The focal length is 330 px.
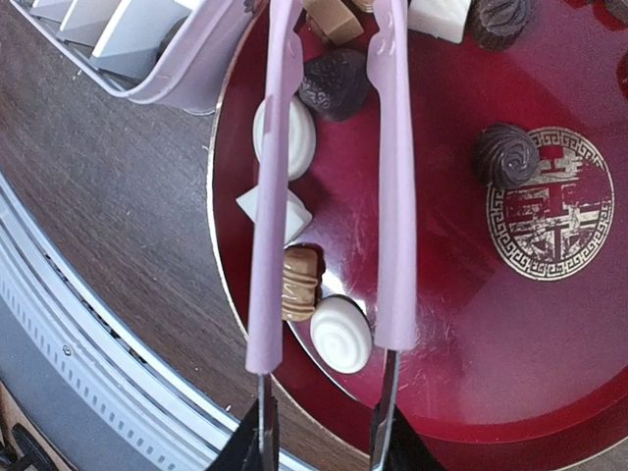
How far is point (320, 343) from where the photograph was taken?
0.483 ft

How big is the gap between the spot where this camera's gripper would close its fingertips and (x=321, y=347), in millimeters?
56

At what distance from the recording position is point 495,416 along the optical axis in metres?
0.15

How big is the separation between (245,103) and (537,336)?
6.96 inches

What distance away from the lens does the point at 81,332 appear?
21.3cm

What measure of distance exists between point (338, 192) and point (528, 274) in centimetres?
9.6

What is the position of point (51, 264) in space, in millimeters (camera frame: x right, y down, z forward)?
(-218, 26, 210)

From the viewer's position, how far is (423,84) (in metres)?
0.13

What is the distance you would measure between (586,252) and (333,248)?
0.406 ft

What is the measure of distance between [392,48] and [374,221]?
7.9 cm

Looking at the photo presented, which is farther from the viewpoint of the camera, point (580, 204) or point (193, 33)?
point (580, 204)

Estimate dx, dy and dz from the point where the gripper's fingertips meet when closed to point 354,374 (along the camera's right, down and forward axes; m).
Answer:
(0.017, 0.018, 0.068)

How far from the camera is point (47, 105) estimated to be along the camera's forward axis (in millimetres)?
180

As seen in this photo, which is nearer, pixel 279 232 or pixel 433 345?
pixel 279 232

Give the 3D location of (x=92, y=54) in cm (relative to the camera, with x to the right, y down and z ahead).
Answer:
(-9.8, -7.7, 10.7)

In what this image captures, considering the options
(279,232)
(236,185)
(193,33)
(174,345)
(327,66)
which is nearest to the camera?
(279,232)

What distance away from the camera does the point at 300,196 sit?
5.85 inches

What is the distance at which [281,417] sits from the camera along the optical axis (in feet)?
0.60

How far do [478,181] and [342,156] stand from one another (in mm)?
60

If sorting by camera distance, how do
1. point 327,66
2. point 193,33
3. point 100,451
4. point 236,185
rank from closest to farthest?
1. point 193,33
2. point 327,66
3. point 236,185
4. point 100,451

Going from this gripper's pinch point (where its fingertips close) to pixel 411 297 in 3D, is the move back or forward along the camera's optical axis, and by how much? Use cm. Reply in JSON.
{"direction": "back", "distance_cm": 2.7}

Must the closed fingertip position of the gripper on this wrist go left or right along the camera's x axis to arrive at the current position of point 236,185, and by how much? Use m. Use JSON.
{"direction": "left", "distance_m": 0.037}

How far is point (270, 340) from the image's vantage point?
0.229ft

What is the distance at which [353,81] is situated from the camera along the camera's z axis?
0.12 metres

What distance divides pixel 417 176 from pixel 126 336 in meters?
0.21

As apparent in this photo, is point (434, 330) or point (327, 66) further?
point (434, 330)

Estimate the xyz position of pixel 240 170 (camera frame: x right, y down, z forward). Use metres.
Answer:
(-0.034, -0.027, 0.141)
